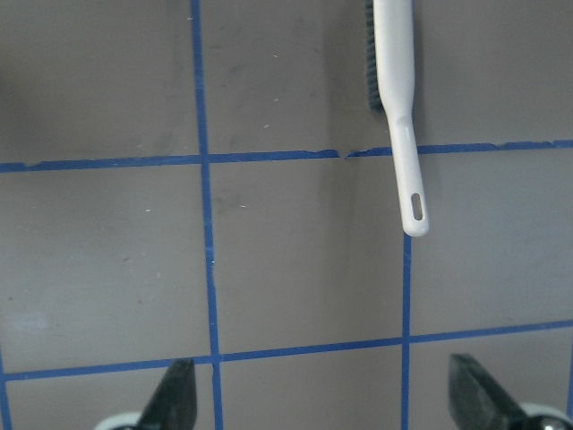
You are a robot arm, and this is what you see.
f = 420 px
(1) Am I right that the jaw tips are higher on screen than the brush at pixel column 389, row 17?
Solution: No.
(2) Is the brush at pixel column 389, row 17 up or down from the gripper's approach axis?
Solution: Up.
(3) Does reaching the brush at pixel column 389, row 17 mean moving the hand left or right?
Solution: Right.
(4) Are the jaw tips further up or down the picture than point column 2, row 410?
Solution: Up.
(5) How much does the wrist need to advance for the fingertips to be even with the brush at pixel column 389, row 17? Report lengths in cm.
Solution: 27.0 centimetres.
